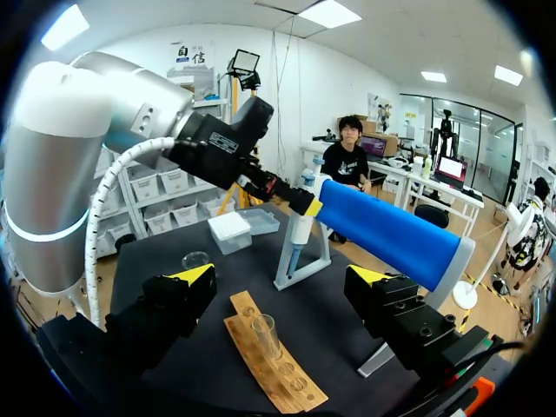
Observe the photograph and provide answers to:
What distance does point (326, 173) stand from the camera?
62.88 inches

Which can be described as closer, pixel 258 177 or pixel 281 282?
pixel 258 177

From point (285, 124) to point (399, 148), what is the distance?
241.5 centimetres

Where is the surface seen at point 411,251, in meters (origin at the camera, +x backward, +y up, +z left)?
(-0.170, -0.057, -0.151)

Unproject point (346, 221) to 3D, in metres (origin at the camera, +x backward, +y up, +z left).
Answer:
(-0.255, -0.028, -0.094)

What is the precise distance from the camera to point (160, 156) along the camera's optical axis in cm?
14.9

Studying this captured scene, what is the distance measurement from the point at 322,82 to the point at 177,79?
7.748 ft

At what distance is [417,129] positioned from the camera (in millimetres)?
3943

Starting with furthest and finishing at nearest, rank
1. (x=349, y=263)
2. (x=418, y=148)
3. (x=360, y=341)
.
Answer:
(x=418, y=148) → (x=349, y=263) → (x=360, y=341)

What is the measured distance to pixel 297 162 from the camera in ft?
9.557

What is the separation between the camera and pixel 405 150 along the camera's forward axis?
310.1 centimetres

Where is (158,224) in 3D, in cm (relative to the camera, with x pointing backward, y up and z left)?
(-162.0, -23.0, 130.5)

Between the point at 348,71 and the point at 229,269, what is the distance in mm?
3943

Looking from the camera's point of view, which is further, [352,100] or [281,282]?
[352,100]

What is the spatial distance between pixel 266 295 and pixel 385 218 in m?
0.315

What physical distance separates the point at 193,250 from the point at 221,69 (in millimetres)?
2239

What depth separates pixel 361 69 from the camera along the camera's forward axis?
294.5 cm

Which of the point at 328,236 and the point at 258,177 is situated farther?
the point at 328,236

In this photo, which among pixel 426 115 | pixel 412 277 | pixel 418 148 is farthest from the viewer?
pixel 426 115

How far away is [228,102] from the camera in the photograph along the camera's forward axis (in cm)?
153.2

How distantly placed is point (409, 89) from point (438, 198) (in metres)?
3.962

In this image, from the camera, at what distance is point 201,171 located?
17.7 cm

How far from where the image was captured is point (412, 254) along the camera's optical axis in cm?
16.8
